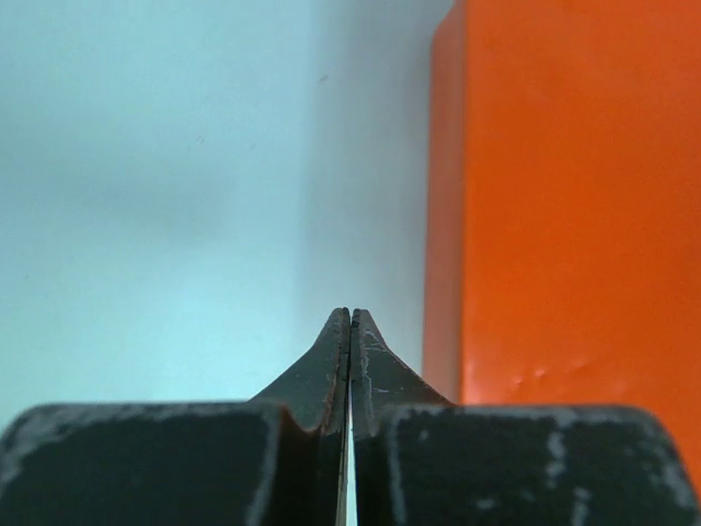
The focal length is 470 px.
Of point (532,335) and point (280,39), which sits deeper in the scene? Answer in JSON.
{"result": "point (280,39)"}
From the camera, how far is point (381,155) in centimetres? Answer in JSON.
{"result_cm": 21.6}
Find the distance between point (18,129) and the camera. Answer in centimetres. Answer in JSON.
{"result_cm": 20.6}
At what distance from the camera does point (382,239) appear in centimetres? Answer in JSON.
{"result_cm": 22.0}
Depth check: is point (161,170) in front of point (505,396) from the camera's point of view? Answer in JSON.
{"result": false}
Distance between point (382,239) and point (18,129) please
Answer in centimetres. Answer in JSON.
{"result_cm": 16.8}
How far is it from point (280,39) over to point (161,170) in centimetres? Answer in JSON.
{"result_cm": 7.8}
